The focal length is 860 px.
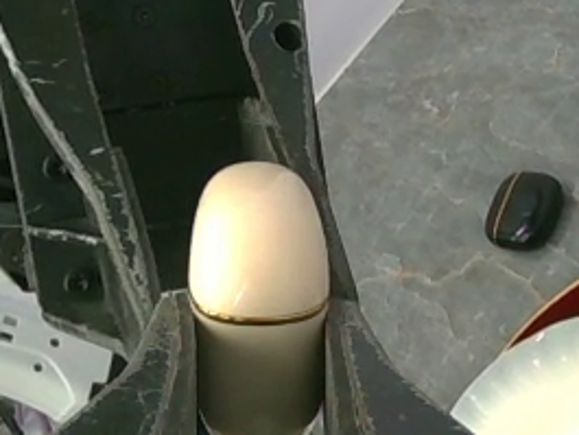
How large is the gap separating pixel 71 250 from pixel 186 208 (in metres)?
0.033

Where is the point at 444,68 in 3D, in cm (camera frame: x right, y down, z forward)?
(12.4, -11.9, 68.4)

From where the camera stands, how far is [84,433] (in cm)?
8.8

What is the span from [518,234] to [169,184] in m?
0.351

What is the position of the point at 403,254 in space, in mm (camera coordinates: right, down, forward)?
(82, 27, 622)

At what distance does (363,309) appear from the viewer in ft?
2.050

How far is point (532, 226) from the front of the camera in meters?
0.528

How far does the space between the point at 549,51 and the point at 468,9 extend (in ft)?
0.355

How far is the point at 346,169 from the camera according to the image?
71.5cm

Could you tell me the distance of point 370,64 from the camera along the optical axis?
760 millimetres

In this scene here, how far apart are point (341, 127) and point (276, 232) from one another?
622mm

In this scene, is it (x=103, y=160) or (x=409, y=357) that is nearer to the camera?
(x=103, y=160)

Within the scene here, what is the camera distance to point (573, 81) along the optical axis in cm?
58.2

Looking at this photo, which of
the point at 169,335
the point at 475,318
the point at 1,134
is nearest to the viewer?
the point at 169,335

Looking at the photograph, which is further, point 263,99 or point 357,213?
point 357,213

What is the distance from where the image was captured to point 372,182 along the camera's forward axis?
2.245ft

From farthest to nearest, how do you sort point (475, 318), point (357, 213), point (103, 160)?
point (357, 213) > point (475, 318) > point (103, 160)

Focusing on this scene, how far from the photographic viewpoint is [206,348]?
11.7cm

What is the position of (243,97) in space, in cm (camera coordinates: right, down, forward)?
(-1.2, -3.2, 22.7)

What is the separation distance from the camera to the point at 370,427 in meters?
0.090

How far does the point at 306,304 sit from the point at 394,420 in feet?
0.134

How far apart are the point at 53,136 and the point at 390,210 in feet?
1.585

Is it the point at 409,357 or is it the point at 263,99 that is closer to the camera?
the point at 263,99
